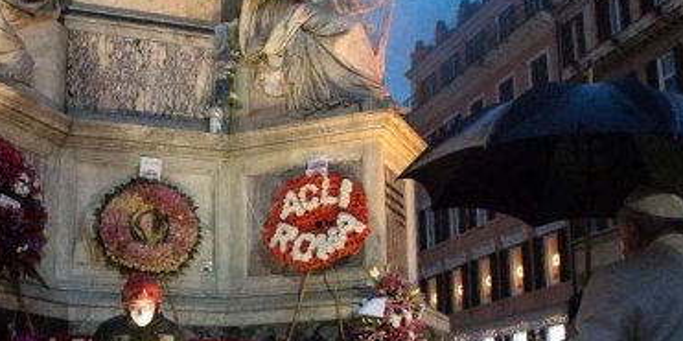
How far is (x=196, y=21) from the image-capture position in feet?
40.1

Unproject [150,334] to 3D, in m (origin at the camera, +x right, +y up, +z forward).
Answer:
(-1.17, -1.00, 7.19)

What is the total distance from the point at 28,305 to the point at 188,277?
5.41 feet

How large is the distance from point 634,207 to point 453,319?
43.7 m

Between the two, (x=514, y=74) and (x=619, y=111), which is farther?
(x=514, y=74)

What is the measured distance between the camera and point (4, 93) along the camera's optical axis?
1013 centimetres

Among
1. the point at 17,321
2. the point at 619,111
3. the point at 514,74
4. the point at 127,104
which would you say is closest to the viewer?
the point at 619,111

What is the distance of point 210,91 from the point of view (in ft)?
38.9

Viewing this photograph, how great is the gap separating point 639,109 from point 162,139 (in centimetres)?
663

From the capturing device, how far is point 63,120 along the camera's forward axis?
1078cm

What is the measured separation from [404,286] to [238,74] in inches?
123

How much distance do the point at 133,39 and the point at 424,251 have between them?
38713mm

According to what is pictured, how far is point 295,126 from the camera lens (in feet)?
36.9

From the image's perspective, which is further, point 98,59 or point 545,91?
point 98,59

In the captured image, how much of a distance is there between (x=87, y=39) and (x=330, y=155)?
271 centimetres

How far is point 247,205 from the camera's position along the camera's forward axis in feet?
37.4

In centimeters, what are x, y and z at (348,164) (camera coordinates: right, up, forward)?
(7, 5, 1104)

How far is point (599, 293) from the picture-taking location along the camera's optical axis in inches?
160

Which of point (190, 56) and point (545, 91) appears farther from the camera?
point (190, 56)

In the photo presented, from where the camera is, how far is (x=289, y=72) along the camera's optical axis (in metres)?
11.6

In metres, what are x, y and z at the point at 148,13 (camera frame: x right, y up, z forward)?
(-1.99, 1.61, 12.02)

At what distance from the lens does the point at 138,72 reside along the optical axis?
1171cm

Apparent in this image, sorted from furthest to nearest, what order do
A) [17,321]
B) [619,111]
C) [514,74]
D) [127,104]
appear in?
[514,74] > [127,104] > [17,321] > [619,111]
